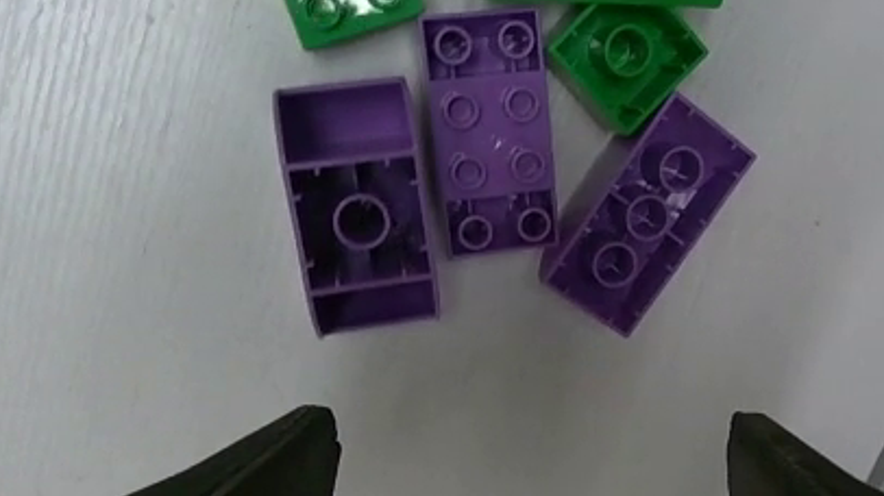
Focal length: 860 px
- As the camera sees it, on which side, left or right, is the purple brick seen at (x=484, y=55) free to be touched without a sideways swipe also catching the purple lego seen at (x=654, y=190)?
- Left
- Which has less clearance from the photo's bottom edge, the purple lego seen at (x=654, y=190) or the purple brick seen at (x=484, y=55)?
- The purple lego
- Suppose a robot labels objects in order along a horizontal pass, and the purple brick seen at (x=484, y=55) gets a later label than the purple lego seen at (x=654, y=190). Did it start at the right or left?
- Right
